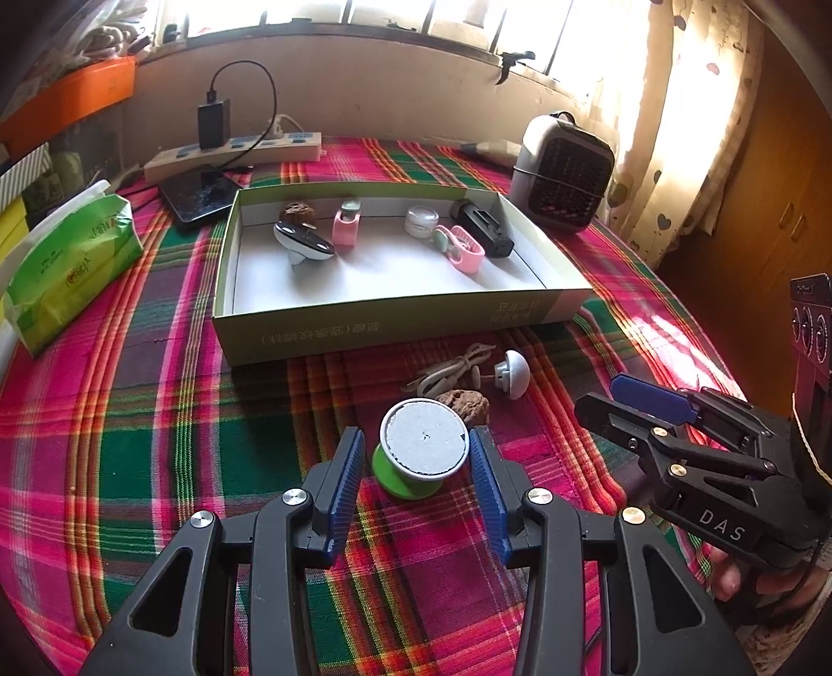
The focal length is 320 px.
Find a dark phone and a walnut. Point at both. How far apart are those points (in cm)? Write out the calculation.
Dark phone: at (200, 195), depth ≈ 23.4 cm
Walnut: at (469, 404), depth ≈ 13.4 cm
Gap across the image ≈ 29.3 cm
Depth gap = 23.4 − 13.4 = 10.0 cm
Distance = √(gap across the image² + depth gap²) = √(29.3² + 10.0²) = 31.0 cm
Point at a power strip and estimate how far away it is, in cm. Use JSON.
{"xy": [301, 146], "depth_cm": 32.4}
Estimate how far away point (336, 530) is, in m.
0.07
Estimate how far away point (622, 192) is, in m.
0.42
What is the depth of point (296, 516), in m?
0.07
